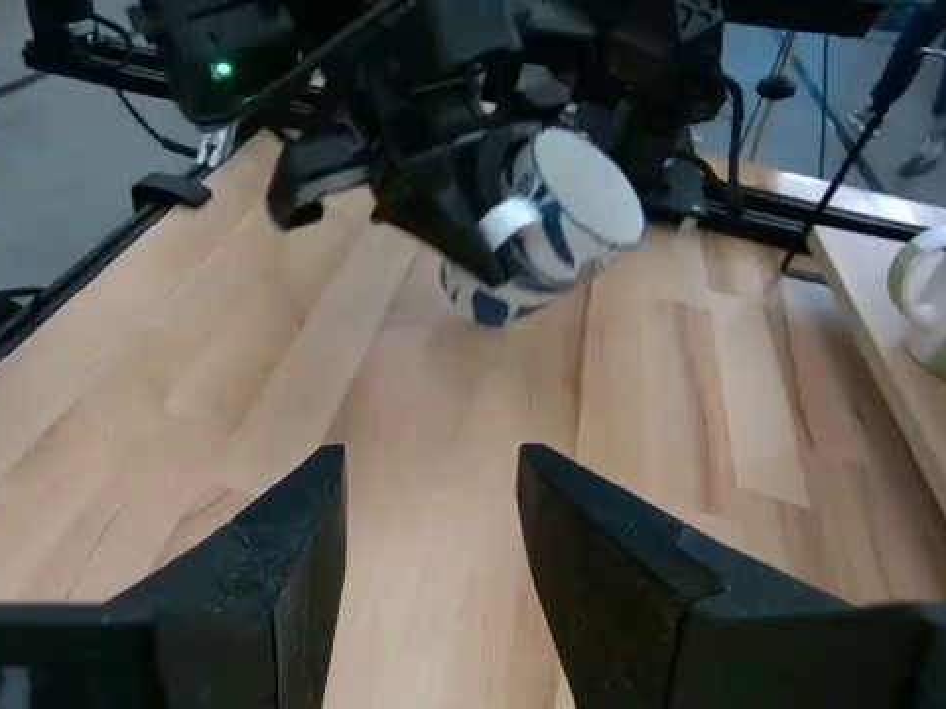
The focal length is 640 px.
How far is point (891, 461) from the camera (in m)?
0.395
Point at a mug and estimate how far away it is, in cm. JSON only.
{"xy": [566, 223], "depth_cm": 33.0}
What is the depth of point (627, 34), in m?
0.516
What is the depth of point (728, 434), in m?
0.398
